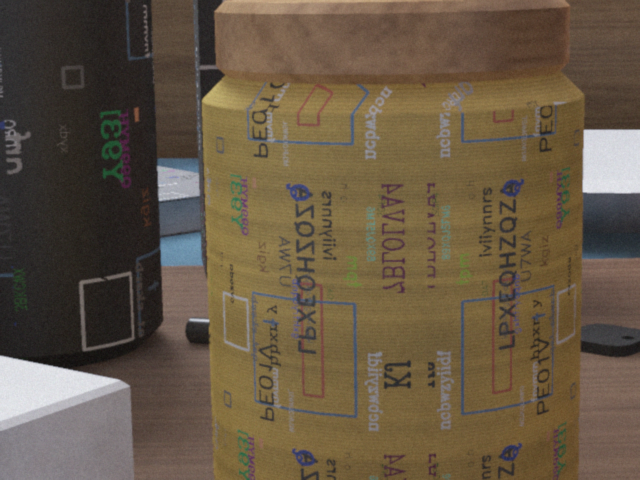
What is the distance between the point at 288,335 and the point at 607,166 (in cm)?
52.9

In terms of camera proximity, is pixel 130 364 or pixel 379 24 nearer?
pixel 379 24

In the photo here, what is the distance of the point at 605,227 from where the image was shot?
627mm

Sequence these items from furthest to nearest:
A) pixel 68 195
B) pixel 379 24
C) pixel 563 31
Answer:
pixel 68 195 > pixel 563 31 > pixel 379 24

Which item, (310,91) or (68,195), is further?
(68,195)

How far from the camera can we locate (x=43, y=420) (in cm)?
24.6

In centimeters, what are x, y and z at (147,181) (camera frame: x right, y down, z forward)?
(-5.1, -1.7, 43.1)

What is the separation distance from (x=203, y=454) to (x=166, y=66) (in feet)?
1.93

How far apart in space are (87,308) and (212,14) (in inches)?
5.87

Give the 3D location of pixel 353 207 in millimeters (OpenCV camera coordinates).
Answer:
(6, -6, 266)

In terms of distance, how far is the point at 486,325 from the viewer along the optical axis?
0.27 m

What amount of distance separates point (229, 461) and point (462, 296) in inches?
2.46

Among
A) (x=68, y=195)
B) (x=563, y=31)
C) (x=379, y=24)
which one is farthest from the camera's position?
(x=68, y=195)

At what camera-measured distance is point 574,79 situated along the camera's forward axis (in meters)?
0.87

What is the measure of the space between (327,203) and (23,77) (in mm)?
159

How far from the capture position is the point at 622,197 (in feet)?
1.93

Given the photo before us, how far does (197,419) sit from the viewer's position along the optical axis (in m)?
0.37

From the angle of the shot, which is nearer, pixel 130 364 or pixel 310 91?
pixel 310 91

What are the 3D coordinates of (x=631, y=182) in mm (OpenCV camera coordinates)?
(161, -30, 752)

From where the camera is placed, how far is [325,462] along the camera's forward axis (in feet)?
0.91

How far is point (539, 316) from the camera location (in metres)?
0.28

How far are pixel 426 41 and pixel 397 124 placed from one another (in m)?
0.02

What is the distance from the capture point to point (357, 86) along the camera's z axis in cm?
26.7
